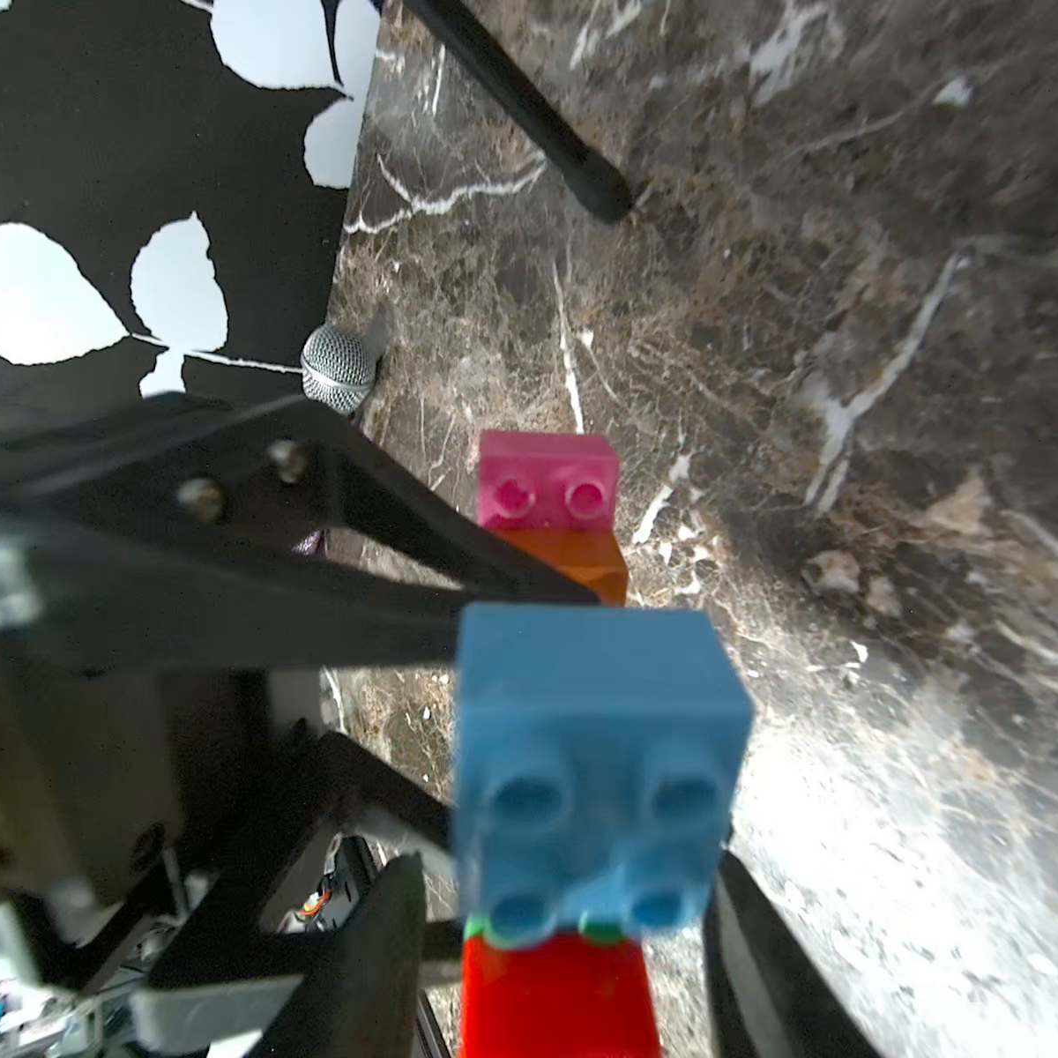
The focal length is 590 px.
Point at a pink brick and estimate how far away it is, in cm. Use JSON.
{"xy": [544, 475], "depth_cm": 13.4}
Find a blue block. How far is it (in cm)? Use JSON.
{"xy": [602, 696], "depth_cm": 6.3}
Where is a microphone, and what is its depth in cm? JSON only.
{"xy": [339, 361], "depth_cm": 40.3}
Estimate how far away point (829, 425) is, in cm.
18.0
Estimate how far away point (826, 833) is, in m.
0.177
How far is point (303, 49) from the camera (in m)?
0.484
